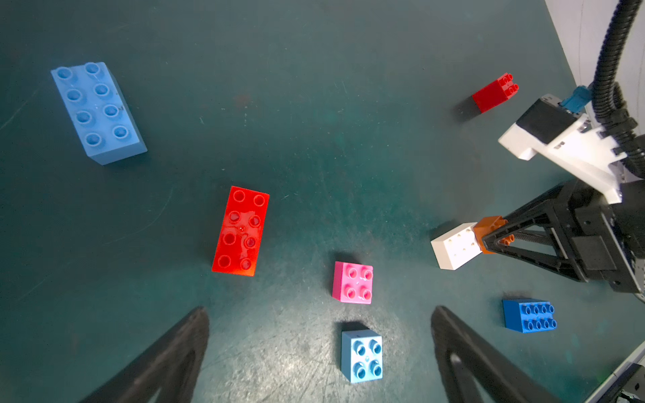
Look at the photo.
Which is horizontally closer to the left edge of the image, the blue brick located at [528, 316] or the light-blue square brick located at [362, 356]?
the light-blue square brick
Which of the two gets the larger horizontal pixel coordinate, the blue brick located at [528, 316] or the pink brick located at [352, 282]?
the blue brick
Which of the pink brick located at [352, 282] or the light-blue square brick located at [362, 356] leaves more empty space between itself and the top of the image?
the light-blue square brick
